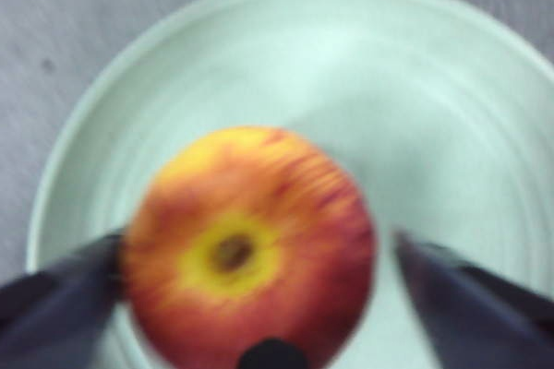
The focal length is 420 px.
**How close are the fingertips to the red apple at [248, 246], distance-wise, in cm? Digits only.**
3.1

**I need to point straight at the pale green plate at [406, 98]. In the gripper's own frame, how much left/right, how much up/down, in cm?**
5.7 to the right, then 3.2 up

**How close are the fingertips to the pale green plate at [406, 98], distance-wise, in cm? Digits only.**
8.2

